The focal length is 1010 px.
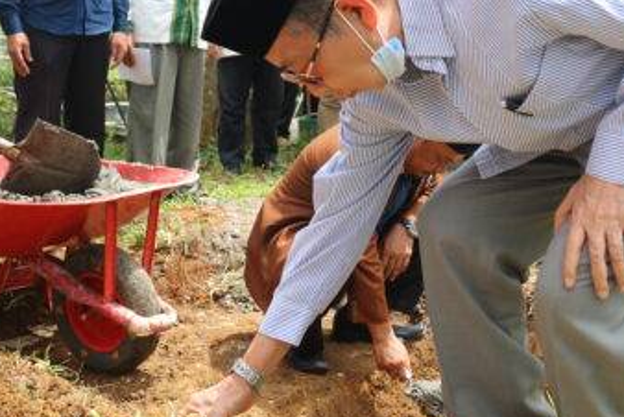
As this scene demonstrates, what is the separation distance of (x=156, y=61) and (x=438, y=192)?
153 inches

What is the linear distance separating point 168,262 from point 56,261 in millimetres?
895

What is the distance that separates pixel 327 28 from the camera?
1929mm

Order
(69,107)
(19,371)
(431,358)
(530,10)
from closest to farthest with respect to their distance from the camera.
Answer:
(530,10) → (19,371) → (431,358) → (69,107)

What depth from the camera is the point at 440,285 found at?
7.72 feet

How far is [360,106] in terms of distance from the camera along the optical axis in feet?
7.40

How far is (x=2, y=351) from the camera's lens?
3.70 metres

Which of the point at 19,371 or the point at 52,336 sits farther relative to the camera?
the point at 52,336

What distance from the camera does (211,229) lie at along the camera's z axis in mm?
5012

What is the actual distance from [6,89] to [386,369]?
7421 millimetres

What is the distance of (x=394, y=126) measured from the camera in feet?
7.43

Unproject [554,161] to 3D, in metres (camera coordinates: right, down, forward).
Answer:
(0.57, -0.11, 2.32)

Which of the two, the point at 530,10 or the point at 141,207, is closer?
the point at 530,10

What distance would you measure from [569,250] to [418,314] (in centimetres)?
214

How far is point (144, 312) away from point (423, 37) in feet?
6.09

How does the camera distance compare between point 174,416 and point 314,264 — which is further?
point 174,416

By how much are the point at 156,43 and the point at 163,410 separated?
3.14 m

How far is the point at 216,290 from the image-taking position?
4.49 m

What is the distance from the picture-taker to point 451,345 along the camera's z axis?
238 cm

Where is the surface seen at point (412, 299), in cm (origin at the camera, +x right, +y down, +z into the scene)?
(39, 35, 385)

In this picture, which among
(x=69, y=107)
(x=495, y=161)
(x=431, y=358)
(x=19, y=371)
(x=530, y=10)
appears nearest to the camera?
(x=530, y=10)

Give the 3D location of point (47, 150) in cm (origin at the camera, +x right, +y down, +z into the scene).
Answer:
(-91, -20, 360)

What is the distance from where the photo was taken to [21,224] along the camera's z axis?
3.36 meters
